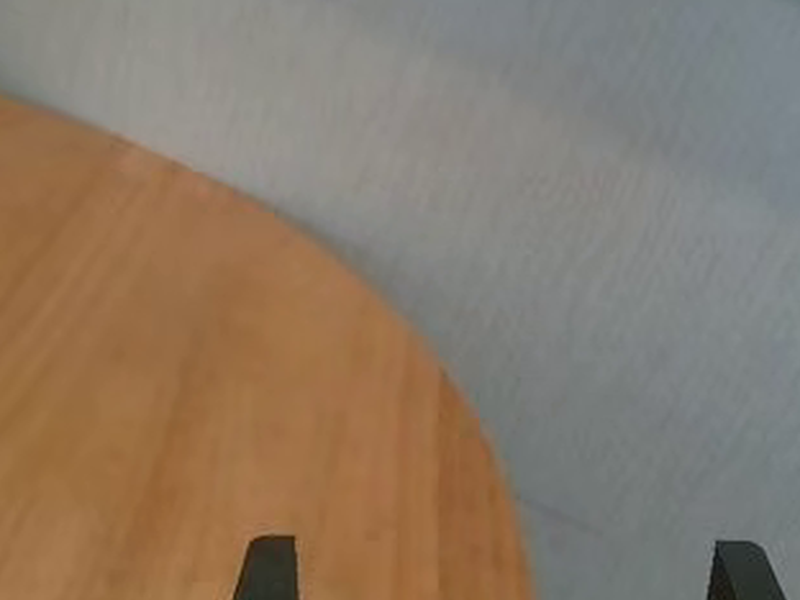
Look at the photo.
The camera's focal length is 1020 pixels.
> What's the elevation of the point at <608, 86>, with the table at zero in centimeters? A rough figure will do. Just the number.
14
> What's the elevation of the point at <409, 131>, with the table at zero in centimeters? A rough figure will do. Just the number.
7
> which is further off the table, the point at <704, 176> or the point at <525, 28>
point at <525, 28>
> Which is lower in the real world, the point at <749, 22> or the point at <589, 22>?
point at <589, 22>
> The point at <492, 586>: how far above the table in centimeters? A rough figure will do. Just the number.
0
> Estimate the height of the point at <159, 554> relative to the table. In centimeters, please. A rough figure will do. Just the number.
0
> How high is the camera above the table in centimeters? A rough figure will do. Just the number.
25
